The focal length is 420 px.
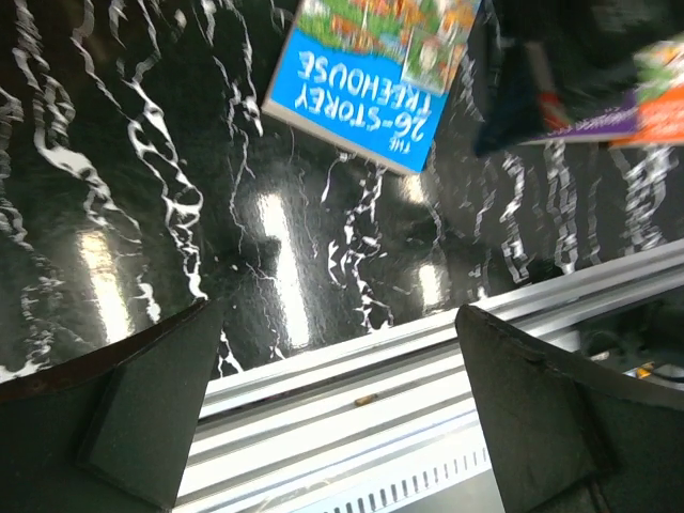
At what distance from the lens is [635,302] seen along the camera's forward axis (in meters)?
0.449

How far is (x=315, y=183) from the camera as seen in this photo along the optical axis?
0.325 metres

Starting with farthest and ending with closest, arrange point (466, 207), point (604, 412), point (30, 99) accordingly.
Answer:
point (466, 207) → point (30, 99) → point (604, 412)

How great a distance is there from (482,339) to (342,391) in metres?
0.249

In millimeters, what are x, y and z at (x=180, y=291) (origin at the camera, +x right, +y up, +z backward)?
(-119, -22, -302)

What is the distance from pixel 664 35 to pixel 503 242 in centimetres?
22.2

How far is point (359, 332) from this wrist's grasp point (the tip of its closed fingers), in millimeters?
207

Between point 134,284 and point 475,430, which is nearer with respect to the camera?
point 134,284

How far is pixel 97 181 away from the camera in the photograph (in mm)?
277

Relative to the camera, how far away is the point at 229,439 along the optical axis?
327 mm

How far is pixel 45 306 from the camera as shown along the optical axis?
276 millimetres

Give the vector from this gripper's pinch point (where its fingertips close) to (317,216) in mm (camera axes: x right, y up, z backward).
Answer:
(-18, 54, -179)

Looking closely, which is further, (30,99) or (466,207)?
(466,207)

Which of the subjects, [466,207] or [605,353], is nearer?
[466,207]

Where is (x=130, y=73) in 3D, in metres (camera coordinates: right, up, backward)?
(-0.142, 0.125, -0.276)

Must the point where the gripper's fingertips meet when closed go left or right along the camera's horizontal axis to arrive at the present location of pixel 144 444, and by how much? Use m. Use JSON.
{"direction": "left", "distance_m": 0.043}

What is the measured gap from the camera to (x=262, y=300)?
12.70 inches

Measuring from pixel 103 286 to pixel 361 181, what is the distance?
0.205m

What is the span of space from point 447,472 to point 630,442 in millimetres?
381

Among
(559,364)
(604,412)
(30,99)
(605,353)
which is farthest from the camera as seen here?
(605,353)

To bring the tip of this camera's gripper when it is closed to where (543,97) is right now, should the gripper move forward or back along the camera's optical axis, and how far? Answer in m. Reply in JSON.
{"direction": "forward", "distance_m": 0.078}

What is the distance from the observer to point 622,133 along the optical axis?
15.07 inches

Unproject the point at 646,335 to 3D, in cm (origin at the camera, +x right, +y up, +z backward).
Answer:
(31.9, -7.9, -43.4)

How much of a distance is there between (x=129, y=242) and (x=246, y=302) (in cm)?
9.2

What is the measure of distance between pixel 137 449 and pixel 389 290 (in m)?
0.280

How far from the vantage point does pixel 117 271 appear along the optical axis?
0.944ft

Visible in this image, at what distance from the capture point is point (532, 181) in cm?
39.0
